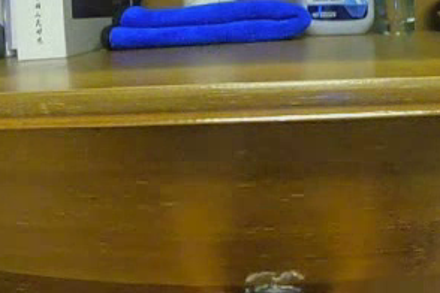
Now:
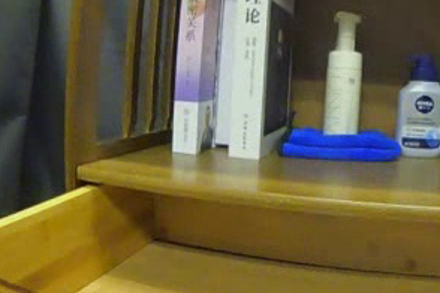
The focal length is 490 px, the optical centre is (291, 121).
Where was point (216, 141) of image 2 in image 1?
[9, 44]
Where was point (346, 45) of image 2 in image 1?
out of view
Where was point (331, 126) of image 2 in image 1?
out of view
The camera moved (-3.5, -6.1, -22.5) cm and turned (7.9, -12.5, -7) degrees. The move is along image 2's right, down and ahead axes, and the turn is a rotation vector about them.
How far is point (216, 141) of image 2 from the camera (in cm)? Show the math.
Same point in image 1: (9, 44)
Lens distortion: too large to triangulate
Depth by eye ≈ 57.1 cm
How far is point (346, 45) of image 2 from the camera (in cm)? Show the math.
Same point in image 1: out of view, so can't triangulate
Depth by eye ≈ 61.5 cm
